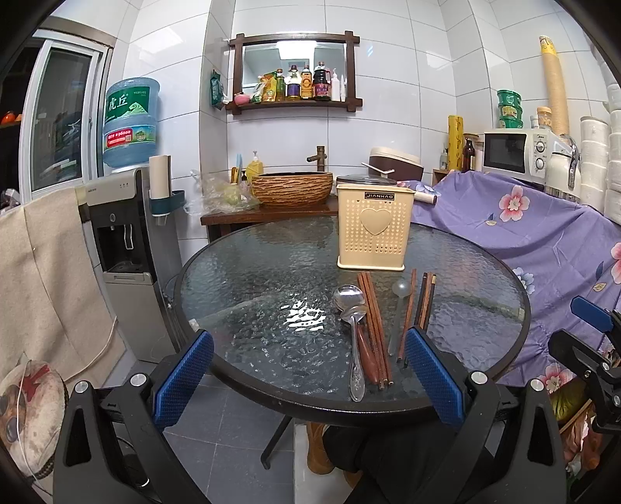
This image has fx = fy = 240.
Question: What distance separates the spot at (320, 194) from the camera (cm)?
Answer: 102.5 cm

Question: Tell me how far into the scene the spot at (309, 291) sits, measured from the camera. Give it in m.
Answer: 0.390 m

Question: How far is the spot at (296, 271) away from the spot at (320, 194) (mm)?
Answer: 652 mm

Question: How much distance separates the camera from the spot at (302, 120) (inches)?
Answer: 47.5 in

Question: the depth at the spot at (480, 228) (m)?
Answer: 0.760 m

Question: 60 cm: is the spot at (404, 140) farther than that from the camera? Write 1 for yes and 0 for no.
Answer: 1

